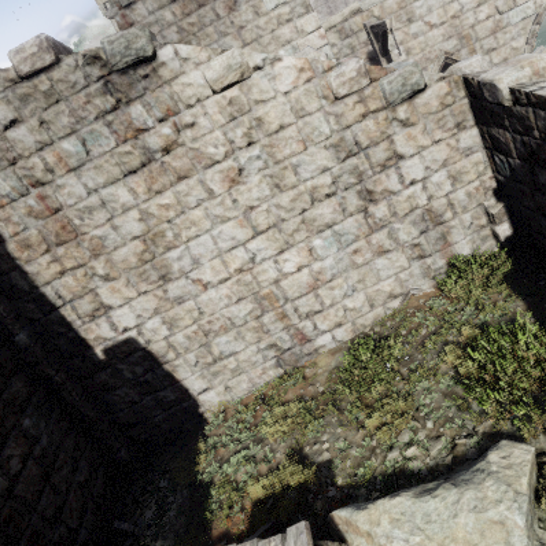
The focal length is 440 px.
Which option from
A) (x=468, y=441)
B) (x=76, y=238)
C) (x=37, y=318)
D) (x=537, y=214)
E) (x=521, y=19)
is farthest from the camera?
(x=521, y=19)

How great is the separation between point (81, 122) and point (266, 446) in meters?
5.95

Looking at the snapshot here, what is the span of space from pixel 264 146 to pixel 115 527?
664cm

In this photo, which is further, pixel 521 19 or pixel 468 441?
pixel 521 19

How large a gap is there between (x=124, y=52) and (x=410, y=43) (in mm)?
8370

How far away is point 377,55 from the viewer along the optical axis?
10272mm

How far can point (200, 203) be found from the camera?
7282 millimetres

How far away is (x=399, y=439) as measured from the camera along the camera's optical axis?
624 cm

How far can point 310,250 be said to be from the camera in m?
7.78

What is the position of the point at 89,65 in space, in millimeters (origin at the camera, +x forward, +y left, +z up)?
(6301, 2711, 3100)

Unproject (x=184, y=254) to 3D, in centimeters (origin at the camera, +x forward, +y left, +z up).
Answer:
(764, 151, 36)

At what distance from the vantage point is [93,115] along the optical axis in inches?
260

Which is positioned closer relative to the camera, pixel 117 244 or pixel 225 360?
pixel 117 244

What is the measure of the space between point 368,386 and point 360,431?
0.70m

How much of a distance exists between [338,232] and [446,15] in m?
7.71

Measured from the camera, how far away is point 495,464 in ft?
16.2

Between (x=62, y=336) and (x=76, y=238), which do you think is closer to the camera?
(x=76, y=238)

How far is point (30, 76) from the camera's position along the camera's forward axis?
247 inches

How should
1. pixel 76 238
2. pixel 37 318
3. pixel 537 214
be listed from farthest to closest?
pixel 37 318 > pixel 76 238 > pixel 537 214

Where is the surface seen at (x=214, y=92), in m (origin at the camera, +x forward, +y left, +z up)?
(6.55, 0.90, 2.81)

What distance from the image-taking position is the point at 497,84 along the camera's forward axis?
5696 mm

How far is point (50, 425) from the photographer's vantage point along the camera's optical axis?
7.98 m

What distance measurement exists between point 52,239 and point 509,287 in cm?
762
